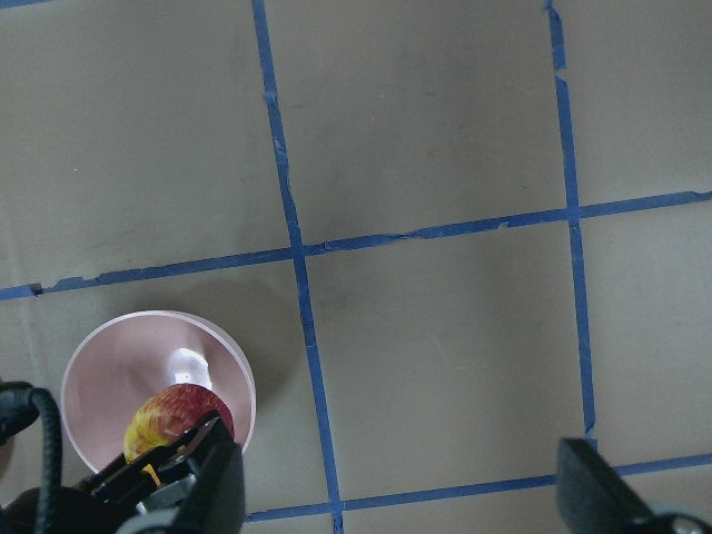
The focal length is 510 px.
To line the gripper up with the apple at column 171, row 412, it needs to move 151 mm to the left.
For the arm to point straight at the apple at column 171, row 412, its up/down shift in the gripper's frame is 69 mm down.
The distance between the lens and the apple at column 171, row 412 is 379 mm.
